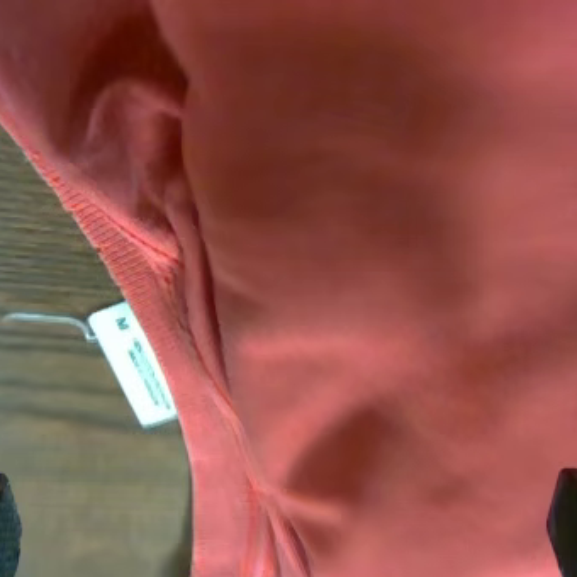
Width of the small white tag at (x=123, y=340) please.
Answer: around 1.1 centimeters
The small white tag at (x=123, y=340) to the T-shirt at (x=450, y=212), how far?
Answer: around 7.9 centimeters
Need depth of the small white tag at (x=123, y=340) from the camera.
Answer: around 12.9 centimeters
